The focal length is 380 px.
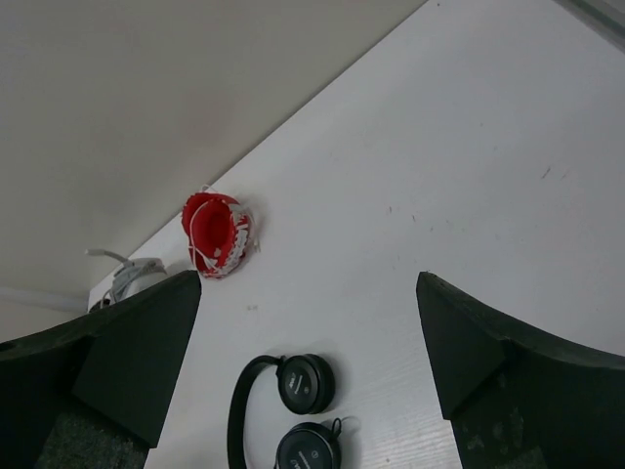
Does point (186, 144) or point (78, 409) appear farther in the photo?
point (186, 144)

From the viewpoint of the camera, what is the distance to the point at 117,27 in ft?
1.687

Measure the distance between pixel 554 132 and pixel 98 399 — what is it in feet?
1.494

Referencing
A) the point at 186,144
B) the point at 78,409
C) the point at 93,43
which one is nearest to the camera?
the point at 78,409

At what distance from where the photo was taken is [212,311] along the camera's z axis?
0.643 meters

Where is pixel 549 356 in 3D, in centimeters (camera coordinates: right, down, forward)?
(4.2, 2.3, 7.0)

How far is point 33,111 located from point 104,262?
42.6 centimetres

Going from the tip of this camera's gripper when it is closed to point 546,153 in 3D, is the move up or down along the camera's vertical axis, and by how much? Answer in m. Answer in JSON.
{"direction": "up", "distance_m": 0.100}

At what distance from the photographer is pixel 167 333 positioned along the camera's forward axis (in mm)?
119

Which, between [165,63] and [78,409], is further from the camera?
[165,63]

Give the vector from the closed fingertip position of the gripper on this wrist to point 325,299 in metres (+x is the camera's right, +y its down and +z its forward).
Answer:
(0.012, 0.070, 0.359)

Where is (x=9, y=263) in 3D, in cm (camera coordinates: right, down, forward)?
(-68.5, 6.9, 83.3)

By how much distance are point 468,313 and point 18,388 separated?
9.6cm

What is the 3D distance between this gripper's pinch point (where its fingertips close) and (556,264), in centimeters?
30.7

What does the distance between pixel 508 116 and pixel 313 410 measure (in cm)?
40.3

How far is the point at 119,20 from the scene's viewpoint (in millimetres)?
507

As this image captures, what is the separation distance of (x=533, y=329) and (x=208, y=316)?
0.619 m

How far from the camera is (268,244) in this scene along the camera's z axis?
24.22 inches

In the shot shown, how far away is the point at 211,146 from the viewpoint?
71.5 centimetres

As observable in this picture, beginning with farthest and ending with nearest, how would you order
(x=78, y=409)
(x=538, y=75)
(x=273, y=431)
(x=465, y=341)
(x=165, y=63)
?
(x=165, y=63) > (x=273, y=431) > (x=538, y=75) > (x=465, y=341) > (x=78, y=409)

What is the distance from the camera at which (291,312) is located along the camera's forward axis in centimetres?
53.6

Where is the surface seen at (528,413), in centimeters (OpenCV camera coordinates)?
(3.8, 3.3, 6.9)

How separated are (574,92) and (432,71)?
0.188 m

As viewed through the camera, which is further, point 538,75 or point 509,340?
point 538,75

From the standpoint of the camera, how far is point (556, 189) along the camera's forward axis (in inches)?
14.96

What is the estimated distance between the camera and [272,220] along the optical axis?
0.629m

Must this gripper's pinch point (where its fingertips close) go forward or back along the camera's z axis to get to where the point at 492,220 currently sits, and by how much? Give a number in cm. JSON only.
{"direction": "forward", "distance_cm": 25.9}
